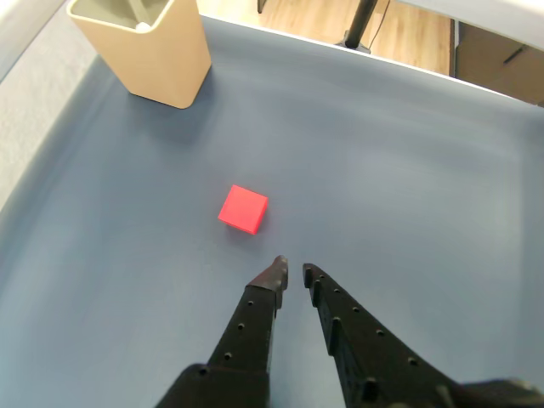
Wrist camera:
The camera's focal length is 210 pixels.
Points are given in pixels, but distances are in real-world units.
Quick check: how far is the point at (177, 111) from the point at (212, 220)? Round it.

Roughly 17 cm.

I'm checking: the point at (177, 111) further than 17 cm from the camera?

Yes.

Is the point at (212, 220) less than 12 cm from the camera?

No.

